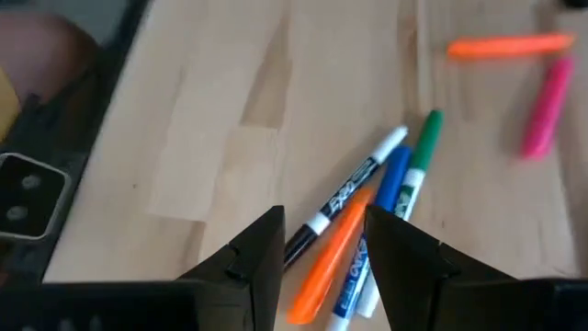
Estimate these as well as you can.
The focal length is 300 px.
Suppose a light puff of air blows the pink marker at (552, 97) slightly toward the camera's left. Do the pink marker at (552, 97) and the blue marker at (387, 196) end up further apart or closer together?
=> Closer together
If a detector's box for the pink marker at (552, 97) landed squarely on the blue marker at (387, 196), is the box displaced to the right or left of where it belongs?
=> Left
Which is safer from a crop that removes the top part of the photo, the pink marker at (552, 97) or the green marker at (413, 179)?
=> The green marker
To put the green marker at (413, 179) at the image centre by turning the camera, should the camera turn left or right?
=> Right
